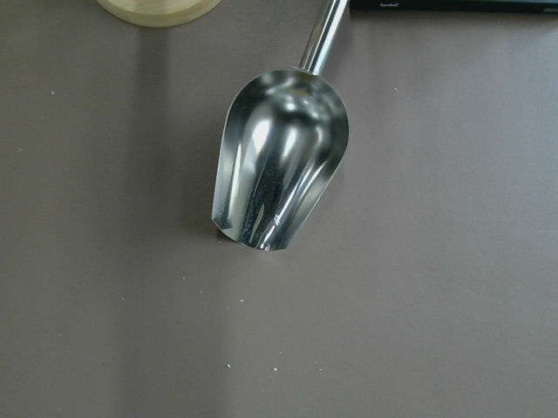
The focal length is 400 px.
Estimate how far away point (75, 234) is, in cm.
34.7
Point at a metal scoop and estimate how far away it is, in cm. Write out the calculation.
Pixel: (279, 175)
Edge pixels: (229, 109), (347, 133)
Span in pixels = √((347 − 229)² + (133 − 109)²) = 120 px
True span ≈ 9.3 cm
Distance from the camera = focal length × true span ÷ span in pixels = 400 × 9.3 ÷ 120 = 31.0 cm
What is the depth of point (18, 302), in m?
0.34
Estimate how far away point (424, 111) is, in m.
0.35
